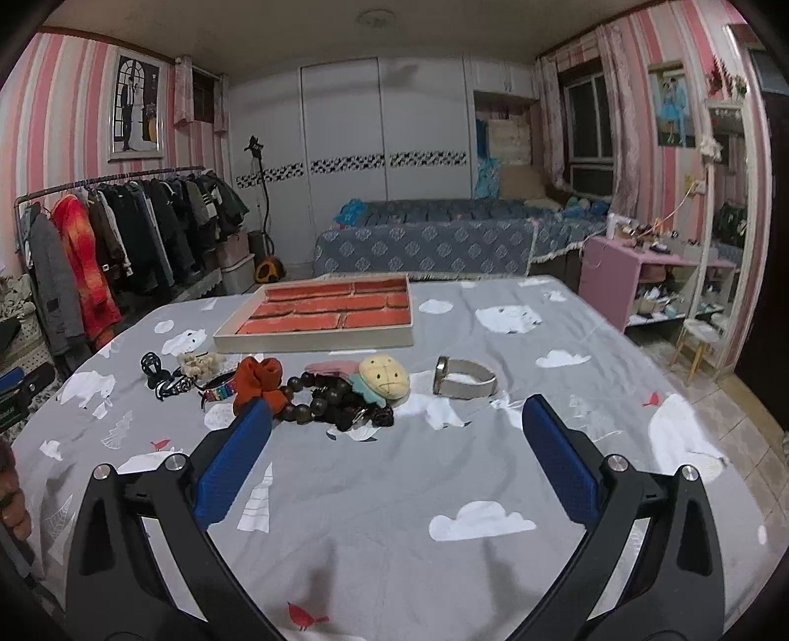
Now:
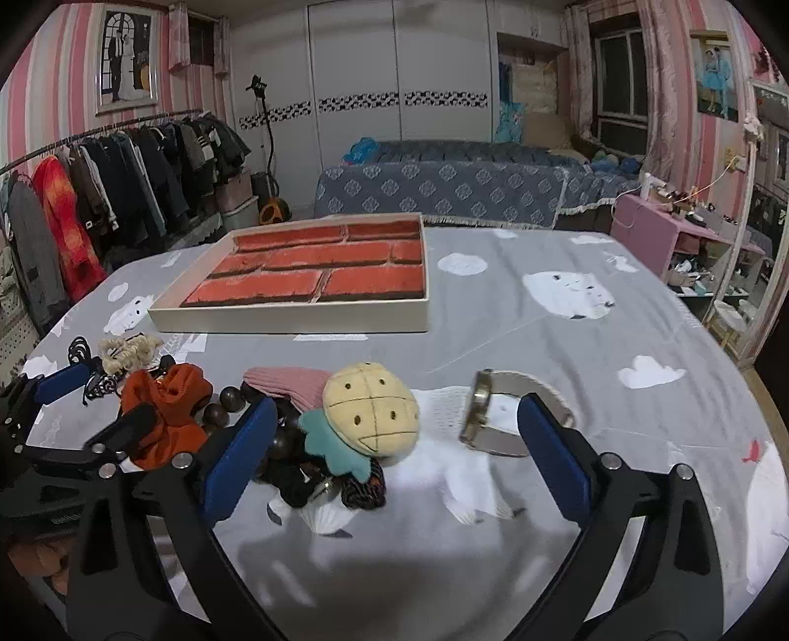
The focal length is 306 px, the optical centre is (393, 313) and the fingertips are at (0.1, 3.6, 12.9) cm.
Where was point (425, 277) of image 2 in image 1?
[410, 315]
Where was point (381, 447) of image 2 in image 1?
[391, 390]
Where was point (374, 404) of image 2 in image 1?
[386, 369]
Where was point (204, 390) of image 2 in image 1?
[280, 376]
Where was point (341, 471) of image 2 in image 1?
[372, 401]
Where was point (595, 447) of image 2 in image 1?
[514, 396]
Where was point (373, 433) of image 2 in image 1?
[386, 382]
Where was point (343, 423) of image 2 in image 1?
[371, 378]
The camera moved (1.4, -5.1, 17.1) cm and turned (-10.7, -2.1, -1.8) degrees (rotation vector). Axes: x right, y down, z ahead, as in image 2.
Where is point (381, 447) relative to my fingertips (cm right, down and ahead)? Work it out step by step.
Match in image 1: (391, 390)
Lens distortion: small
Without the rotation = (391, 390) rotated by (10.7, 2.1, 1.8) degrees = (401, 331)
Parallax in y = 331 − 447 = -116 px
Pixels from centre = 331 − 313 = 18 px
Depth = (focal length × move down − pixels from centre × move ahead) ÷ parallax = (306 × (-5.1) − 18 × 17.1) ÷ (-116) = (-1560.6 − 307.8) ÷ (-116) = -1868.4 ÷ (-116) = 16.1 cm
Right of the camera ≈ -0.7 cm
Down from the camera ≈ 7.6 cm
Offset = (right, down, depth) − fingertips = (-0.7, 7.6, 16.1) − (0.1, 3.6, 12.9) = (-0.8, 4.0, 3.2) cm
Would closing now pinch that exact spot? no
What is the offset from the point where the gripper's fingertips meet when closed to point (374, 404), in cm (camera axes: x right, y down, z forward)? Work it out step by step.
Match in image 1: (386, 369)
Lens distortion: small
Without the rotation = (386, 369) rotated by (10.7, 2.1, 1.8) degrees = (396, 311)
Parallax in y = 311 − 404 = -93 px
Pixels from centre = 311 − 313 = -2 px
Depth = (focal length × move down − pixels from centre × move ahead) ÷ parallax = (306 × (-5.1) − (-2) × 17.1) ÷ (-93) = (-1560.6 − (-34.2)) ÷ (-93) = -1526.4 ÷ (-93) = 16.4 cm
Right of the camera ≈ -1.1 cm
Down from the camera ≈ 5.1 cm
Offset = (right, down, depth) − fingertips = (-1.1, 5.1, 16.4) − (0.1, 3.6, 12.9) = (-1.2, 1.5, 3.5) cm
Would closing now pinch that exact spot? no
